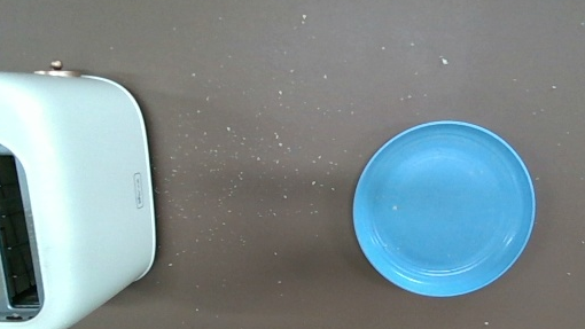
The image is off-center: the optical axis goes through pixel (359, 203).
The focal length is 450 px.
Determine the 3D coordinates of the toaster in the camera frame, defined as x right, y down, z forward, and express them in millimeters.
-235, 2, 356
